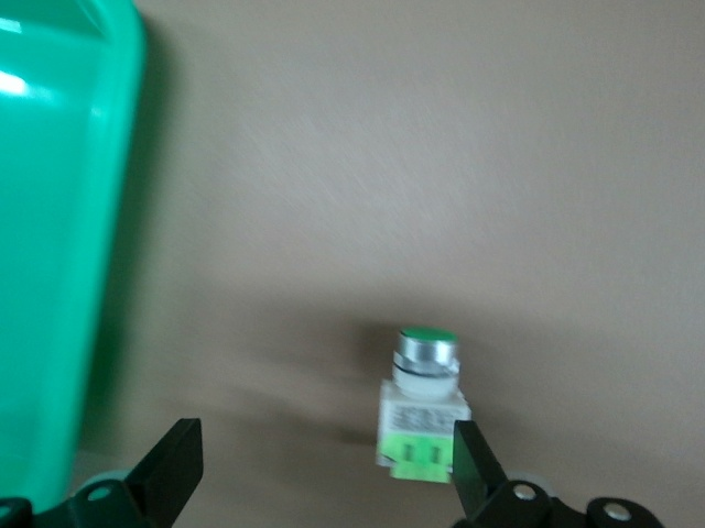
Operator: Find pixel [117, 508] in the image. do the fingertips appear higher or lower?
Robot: higher
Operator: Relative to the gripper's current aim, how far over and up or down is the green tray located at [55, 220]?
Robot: 0.140 metres to the left, then 0.082 metres up
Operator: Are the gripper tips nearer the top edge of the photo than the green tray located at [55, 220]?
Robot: no
